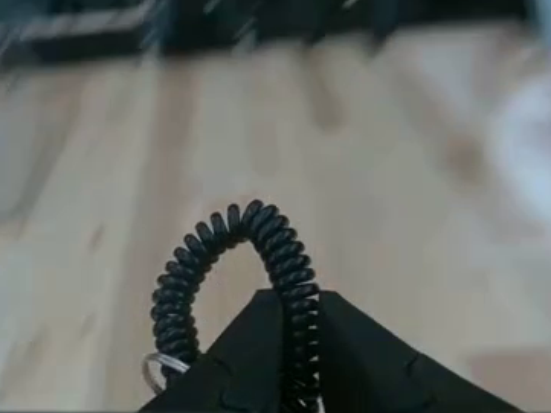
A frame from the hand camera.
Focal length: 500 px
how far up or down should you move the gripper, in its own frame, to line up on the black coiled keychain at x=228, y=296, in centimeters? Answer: 7.1 centimeters down
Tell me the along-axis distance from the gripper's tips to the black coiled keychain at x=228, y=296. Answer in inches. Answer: 5.7 inches
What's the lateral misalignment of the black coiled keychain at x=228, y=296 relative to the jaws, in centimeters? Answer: 2.5 centimeters left
